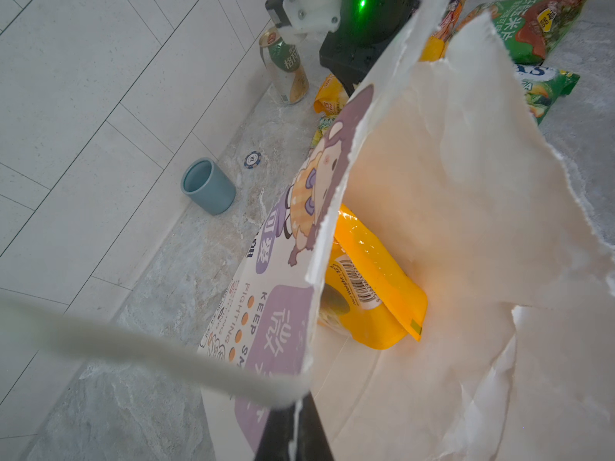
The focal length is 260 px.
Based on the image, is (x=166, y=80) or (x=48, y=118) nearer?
(x=48, y=118)

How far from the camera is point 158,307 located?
0.46 meters

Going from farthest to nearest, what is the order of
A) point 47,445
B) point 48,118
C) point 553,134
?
point 47,445 > point 48,118 > point 553,134

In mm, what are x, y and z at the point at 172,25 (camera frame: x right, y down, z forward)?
(-249, -350, 473)

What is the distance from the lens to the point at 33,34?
34.5cm

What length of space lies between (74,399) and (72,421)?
0.04 metres

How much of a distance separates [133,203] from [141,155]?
92 millimetres

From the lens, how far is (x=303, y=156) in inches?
19.18

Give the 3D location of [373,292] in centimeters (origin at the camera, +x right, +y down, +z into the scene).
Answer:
(4.8, 4.4, 19.5)

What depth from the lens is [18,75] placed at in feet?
1.13

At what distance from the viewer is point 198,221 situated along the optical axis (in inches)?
20.46

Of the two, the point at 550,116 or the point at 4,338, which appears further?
the point at 4,338

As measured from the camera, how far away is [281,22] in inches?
10.65

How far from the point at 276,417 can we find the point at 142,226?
57.8 centimetres

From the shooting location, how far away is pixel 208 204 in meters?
0.48

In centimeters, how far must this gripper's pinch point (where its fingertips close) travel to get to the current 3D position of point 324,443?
2.5

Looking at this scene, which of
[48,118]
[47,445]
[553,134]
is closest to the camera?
[553,134]

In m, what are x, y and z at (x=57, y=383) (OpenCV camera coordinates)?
(-0.497, 0.285, 0.466)

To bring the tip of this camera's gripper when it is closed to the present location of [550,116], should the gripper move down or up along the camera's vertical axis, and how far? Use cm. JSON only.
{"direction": "up", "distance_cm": 19.1}

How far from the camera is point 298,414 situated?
0.07 metres

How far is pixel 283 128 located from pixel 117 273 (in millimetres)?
452

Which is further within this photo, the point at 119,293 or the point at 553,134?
the point at 119,293

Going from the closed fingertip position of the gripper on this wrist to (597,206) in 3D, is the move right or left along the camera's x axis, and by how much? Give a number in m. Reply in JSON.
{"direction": "right", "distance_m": 0.313}

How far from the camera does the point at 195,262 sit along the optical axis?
1.549 ft

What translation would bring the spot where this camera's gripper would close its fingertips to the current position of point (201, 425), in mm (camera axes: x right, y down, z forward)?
(-139, 194, 241)

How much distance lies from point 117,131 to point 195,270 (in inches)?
10.81

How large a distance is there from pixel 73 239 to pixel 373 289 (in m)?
0.55
